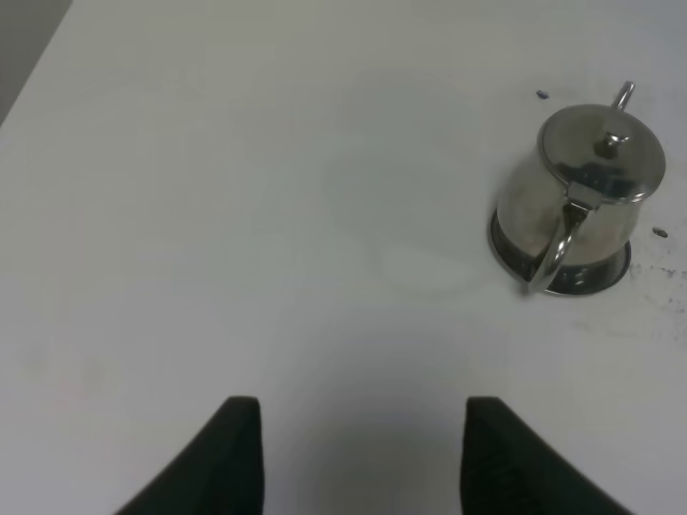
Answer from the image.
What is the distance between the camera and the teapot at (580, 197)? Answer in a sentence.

Seen from the camera, the teapot at (580, 197) lies at a depth of 35.6 cm.

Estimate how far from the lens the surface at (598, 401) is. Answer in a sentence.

The range from the camera to the surface at (598, 401) is 38.6 cm.

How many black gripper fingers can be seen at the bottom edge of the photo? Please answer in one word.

Two

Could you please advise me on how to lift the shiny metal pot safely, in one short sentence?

Please hold it firmly by its handle and keep it upright so that nothing spills.

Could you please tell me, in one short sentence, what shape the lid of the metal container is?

The lid is round.

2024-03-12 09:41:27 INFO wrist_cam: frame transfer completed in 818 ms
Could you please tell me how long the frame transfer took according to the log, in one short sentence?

The frame transfer took 818 ms.

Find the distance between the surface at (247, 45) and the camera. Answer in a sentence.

Relative to the camera, the surface at (247, 45) sits at a depth of 55.4 cm.

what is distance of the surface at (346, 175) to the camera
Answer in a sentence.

The z-distance from the camera to the surface at (346, 175) is 47.5 cm.

